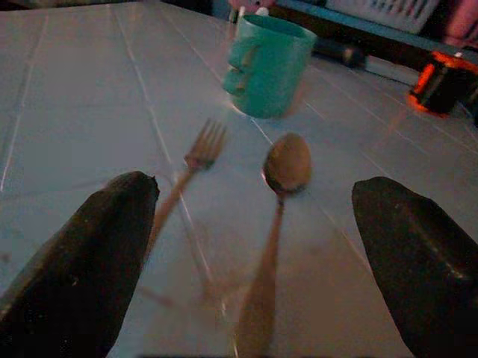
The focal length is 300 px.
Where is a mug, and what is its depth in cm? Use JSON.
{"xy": [271, 48], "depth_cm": 27.3}
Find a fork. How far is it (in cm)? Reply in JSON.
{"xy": [205, 151], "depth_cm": 25.4}
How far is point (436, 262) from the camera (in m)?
0.063
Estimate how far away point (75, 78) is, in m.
0.314
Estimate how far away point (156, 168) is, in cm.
22.2
